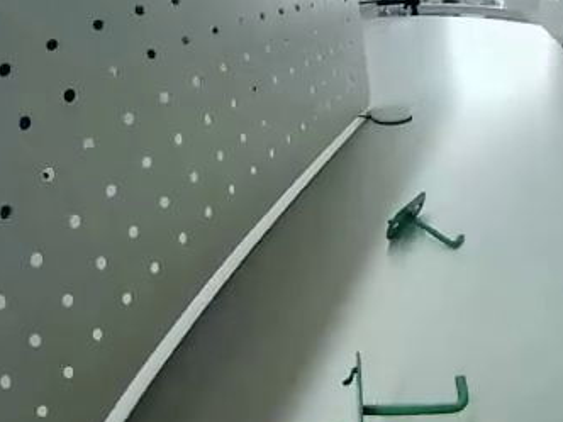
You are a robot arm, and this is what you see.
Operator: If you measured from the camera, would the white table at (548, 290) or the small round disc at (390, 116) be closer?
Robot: the white table
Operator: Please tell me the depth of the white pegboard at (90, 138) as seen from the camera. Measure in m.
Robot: roughly 0.149 metres
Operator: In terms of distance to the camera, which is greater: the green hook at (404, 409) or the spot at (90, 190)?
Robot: the spot at (90, 190)
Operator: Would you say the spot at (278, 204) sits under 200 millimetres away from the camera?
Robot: no
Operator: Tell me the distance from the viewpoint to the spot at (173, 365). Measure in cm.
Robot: roughly 19.3 centimetres
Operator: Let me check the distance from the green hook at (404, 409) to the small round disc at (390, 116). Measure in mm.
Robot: roughly 367 millimetres
